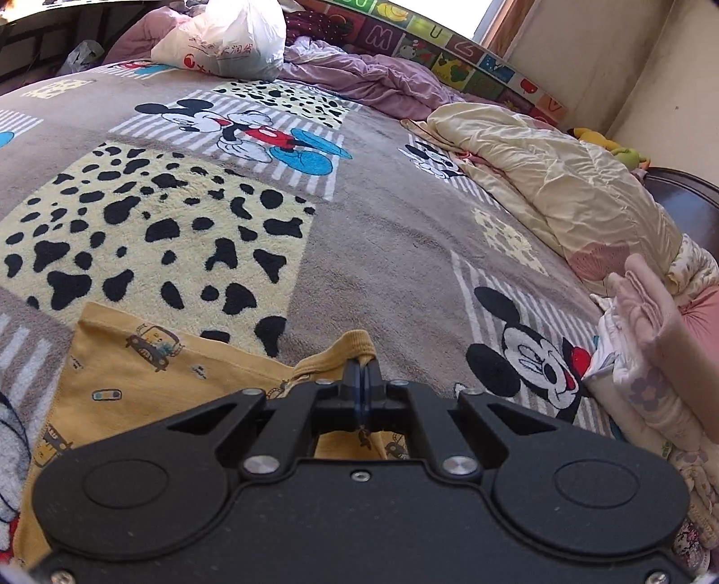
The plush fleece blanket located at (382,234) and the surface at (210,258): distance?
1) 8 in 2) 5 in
1)
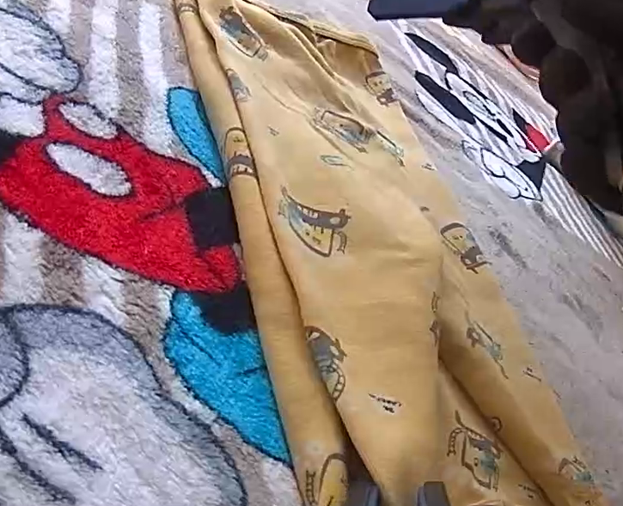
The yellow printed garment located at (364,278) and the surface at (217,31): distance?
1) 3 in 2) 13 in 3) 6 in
3)
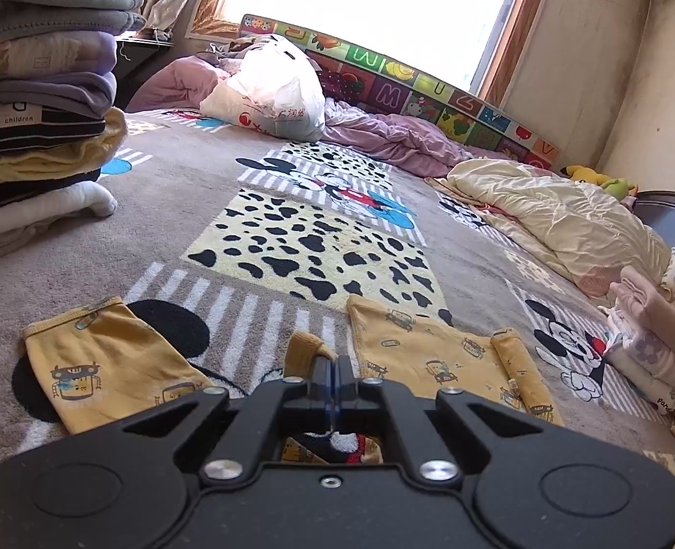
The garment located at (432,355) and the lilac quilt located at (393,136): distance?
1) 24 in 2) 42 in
2)
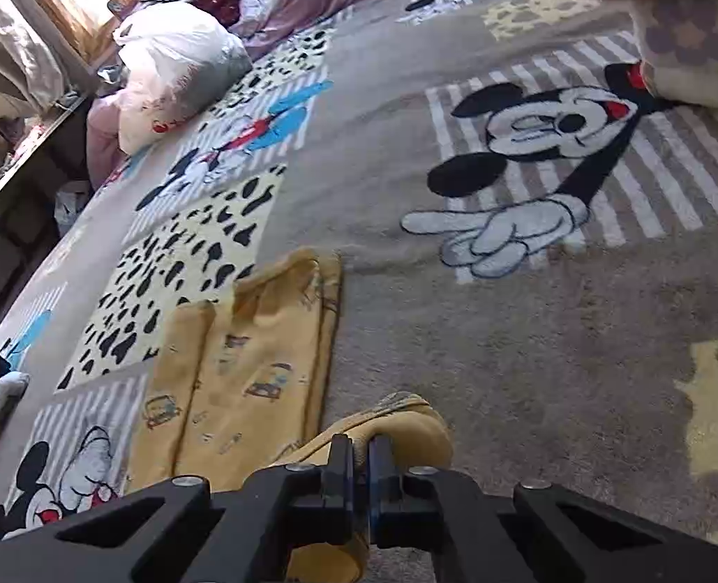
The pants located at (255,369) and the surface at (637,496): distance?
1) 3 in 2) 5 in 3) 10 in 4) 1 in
3)
